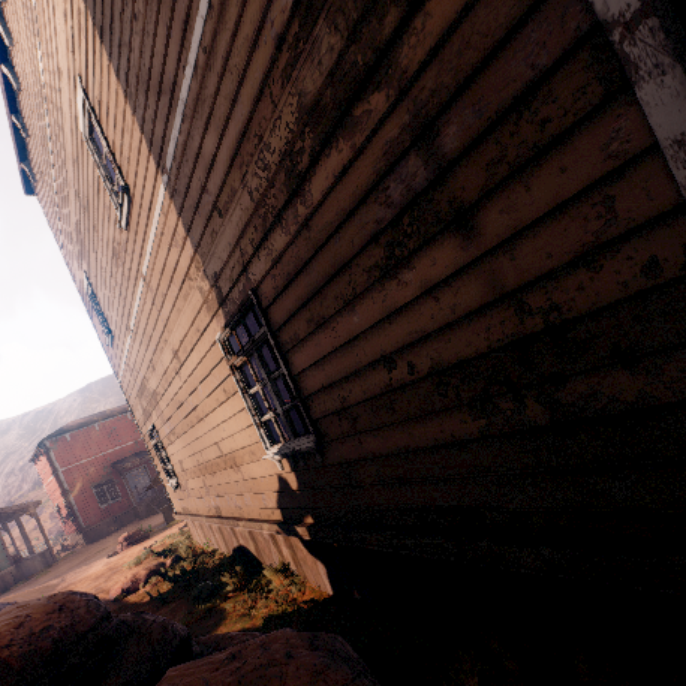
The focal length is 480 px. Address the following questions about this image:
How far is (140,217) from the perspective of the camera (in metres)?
6.54

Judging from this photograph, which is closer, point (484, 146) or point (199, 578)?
point (484, 146)

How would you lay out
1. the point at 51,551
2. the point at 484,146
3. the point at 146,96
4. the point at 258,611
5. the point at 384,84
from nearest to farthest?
1. the point at 484,146
2. the point at 384,84
3. the point at 146,96
4. the point at 258,611
5. the point at 51,551

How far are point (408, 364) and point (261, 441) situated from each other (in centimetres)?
295

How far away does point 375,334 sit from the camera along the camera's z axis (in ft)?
10.2

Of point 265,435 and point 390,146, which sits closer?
point 390,146

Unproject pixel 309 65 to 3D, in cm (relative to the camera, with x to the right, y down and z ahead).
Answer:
(-19, -154, 282)

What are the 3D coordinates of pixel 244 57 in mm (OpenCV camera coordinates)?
(-647, -1861, 3329)

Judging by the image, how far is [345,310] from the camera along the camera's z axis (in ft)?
10.9

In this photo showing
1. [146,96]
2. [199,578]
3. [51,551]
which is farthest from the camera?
[51,551]

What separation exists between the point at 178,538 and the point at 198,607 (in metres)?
8.29

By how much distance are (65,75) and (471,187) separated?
738 centimetres

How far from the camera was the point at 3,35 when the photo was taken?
9.30 meters

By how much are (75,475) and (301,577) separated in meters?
29.0

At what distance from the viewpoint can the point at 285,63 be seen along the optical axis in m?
3.03

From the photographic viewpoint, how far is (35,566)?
25211 mm

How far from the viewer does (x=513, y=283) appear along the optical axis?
84.8 inches

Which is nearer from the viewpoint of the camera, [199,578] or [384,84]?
[384,84]

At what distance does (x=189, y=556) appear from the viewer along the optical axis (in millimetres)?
10853

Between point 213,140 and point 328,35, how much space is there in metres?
1.75

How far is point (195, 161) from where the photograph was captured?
4.49 metres

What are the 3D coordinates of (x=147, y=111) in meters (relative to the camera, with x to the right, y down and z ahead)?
(-1.98, -2.32, 5.08)

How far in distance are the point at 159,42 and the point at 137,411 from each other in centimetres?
1005
